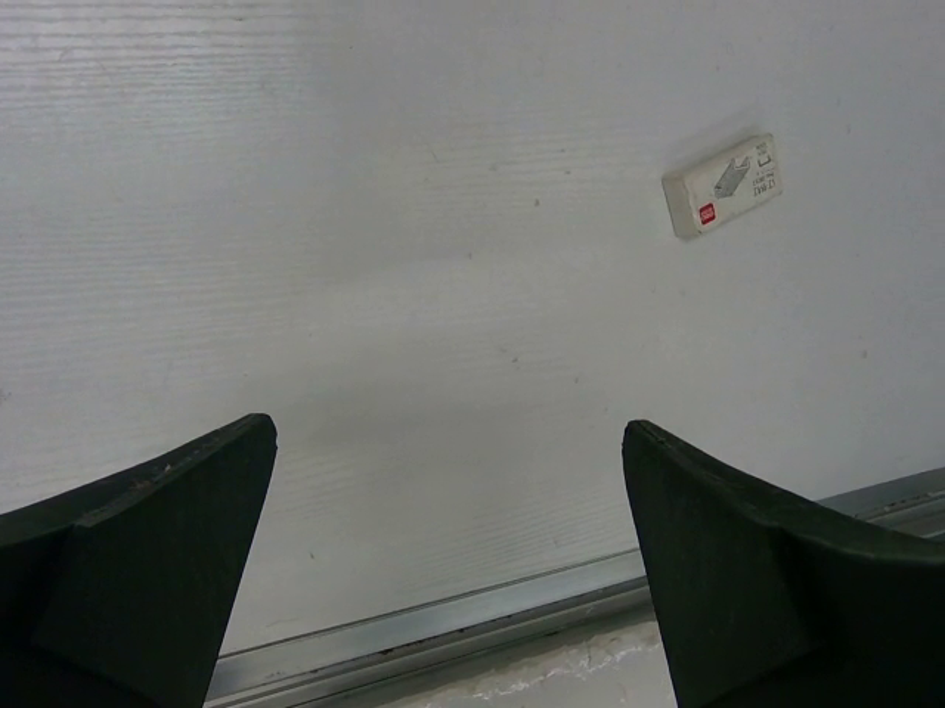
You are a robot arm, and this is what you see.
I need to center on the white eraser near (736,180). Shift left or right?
Right, judging by the image.
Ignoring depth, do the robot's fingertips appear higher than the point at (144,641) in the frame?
Yes.
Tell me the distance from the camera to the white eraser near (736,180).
Close to 0.271 meters.
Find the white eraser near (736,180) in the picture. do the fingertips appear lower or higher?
The fingertips are lower in the picture.
